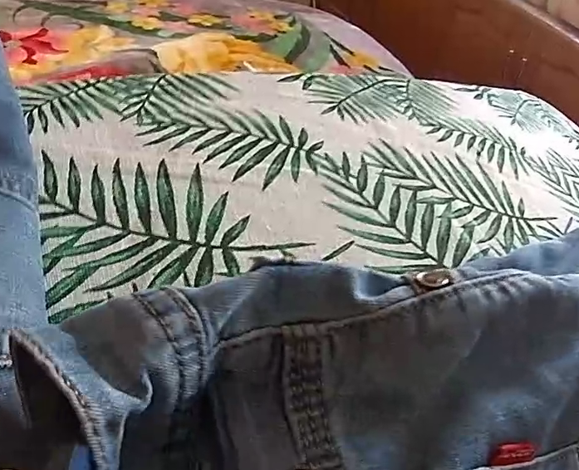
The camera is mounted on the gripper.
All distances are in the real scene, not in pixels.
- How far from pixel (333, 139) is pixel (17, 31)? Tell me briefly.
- Best guess: 33.8 inches.
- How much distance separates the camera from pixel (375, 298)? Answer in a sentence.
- It's about 5.2 inches away.
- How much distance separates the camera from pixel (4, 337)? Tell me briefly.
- About 4.7 inches from the camera.
